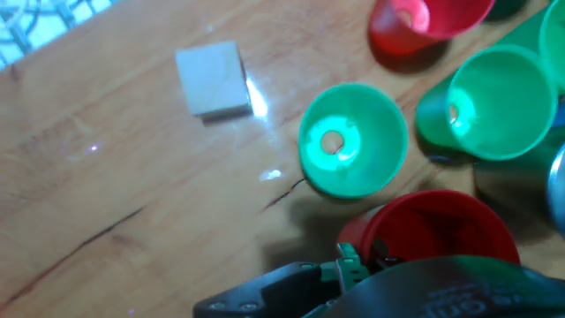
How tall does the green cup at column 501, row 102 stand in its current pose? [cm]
9.2 cm
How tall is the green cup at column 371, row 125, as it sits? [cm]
8.2 cm
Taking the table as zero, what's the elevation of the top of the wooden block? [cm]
5.2 cm
